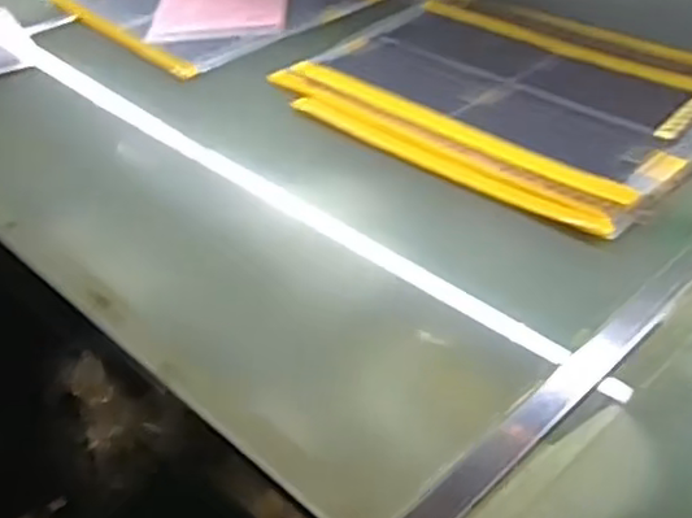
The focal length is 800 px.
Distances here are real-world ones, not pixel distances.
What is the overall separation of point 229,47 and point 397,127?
356 millimetres

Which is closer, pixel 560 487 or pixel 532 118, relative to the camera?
pixel 560 487

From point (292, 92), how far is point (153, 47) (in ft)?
0.906

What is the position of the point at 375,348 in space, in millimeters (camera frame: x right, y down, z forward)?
(30, 89, 792)

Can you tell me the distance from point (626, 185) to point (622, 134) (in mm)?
121

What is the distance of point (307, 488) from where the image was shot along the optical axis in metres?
0.604

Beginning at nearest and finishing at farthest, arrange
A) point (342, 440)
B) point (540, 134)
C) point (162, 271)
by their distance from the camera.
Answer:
point (342, 440) < point (162, 271) < point (540, 134)

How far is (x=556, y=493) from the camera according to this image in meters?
0.581

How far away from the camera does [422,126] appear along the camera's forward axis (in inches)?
40.34

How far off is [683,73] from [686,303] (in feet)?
1.520

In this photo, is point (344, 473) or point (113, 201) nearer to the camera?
point (344, 473)

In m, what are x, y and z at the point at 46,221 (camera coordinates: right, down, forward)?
(-0.368, -0.046, 0.980)

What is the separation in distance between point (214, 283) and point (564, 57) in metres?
0.623

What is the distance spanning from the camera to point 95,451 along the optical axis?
0.843 m

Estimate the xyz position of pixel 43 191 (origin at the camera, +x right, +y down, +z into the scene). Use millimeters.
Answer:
(-397, -88, 1051)

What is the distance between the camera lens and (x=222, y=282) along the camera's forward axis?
85.4cm

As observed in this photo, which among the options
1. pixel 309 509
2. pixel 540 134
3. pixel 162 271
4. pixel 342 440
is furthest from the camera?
pixel 540 134

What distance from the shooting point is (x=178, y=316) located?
0.789 metres

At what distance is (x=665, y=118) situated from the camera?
97.3 cm

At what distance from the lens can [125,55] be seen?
1.310 meters

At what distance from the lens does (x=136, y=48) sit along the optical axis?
4.241ft

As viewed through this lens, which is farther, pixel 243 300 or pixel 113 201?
pixel 113 201

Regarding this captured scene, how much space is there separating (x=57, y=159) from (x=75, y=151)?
0.030 meters
